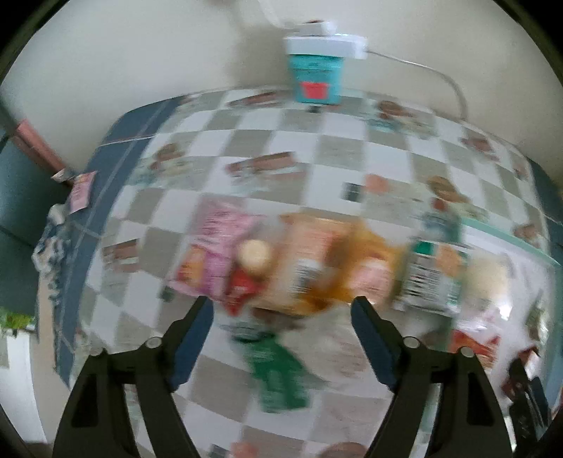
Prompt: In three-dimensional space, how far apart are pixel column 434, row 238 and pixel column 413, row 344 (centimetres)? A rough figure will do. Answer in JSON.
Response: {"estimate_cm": 19}

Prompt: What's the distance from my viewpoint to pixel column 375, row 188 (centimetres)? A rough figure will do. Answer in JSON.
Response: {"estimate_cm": 23}

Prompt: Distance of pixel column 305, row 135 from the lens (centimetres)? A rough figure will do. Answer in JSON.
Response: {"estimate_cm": 28}

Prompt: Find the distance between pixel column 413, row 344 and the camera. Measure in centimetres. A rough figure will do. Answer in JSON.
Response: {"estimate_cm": 7}

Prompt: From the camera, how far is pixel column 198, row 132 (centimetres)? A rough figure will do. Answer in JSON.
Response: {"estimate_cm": 32}

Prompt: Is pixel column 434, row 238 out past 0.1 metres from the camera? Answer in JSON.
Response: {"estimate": true}

